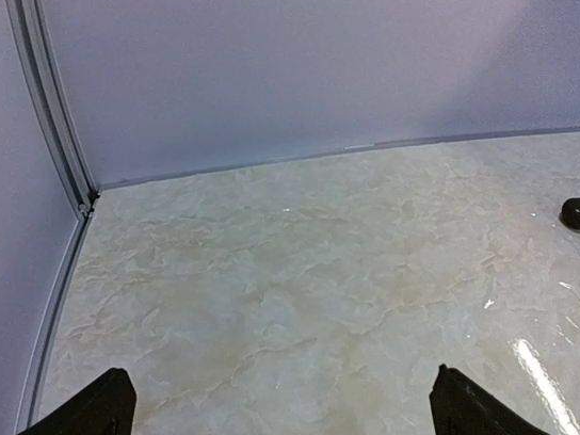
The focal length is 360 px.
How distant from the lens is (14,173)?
0.960ft

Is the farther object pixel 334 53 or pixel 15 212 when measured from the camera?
pixel 334 53

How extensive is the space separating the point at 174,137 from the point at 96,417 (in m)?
0.400

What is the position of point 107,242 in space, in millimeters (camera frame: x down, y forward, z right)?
(26, 333, -184)

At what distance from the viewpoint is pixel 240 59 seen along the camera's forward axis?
389 mm

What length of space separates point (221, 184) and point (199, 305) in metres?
0.169

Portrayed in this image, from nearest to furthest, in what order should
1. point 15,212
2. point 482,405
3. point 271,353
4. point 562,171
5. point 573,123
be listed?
1. point 482,405
2. point 271,353
3. point 15,212
4. point 562,171
5. point 573,123

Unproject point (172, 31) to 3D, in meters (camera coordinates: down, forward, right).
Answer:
(-0.207, 0.352, -0.130)

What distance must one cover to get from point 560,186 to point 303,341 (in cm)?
38.2

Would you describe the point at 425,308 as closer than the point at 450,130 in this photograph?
Yes

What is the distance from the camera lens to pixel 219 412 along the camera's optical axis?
0.662 feet

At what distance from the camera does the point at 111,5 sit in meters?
0.317

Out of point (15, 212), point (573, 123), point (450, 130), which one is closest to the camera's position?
point (15, 212)

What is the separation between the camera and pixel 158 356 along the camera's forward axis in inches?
9.20

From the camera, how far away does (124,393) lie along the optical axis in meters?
0.092

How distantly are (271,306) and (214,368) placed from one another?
0.065 m

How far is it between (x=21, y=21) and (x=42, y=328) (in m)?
0.330

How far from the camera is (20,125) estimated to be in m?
0.308

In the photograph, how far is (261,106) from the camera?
43.0 centimetres

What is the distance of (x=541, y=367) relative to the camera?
203 mm

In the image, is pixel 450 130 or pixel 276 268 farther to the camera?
pixel 450 130

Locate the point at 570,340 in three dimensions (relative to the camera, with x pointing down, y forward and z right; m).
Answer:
(0.097, 0.214, 0.219)

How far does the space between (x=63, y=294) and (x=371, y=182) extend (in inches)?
13.18
